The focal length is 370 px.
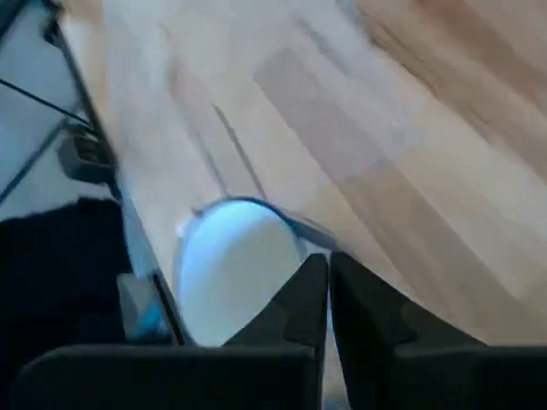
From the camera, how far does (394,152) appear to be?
240 millimetres

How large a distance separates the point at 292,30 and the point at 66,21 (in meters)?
0.396

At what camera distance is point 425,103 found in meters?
0.236

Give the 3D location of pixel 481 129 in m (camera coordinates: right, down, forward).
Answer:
(0.125, -0.046, 0.214)

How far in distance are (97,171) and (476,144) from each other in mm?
358

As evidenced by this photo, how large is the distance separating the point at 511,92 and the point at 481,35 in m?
0.045

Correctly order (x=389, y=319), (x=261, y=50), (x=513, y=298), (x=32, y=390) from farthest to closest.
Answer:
(x=261, y=50)
(x=513, y=298)
(x=389, y=319)
(x=32, y=390)

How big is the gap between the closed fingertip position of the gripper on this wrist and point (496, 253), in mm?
138

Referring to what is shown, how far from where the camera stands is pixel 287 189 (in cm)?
27.6

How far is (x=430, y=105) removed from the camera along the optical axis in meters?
0.234

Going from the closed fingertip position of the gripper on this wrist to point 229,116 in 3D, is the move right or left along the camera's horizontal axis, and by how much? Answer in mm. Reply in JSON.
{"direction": "left", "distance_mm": 55}

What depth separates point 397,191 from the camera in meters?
0.233

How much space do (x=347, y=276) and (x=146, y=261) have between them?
298 mm

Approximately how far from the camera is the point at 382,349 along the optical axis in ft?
0.203

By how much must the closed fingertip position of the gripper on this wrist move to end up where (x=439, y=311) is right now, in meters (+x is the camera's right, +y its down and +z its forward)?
(0.078, 0.042, 0.098)

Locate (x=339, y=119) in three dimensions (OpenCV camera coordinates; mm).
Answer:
(48, -62, 266)

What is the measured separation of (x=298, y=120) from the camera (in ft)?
0.933

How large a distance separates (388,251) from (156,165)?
232 millimetres

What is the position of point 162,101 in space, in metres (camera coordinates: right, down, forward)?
(-0.110, -0.103, 0.376)

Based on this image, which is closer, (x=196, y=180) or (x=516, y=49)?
(x=516, y=49)

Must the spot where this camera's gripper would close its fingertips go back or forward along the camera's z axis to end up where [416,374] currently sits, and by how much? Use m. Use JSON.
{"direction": "back", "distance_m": 0.059}

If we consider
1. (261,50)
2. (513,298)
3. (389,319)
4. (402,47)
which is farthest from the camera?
(261,50)

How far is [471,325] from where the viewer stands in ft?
0.644

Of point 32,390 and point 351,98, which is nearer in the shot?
point 32,390

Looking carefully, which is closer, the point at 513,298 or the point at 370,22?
the point at 513,298

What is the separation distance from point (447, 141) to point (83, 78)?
45.1 cm

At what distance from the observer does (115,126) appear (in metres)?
0.412
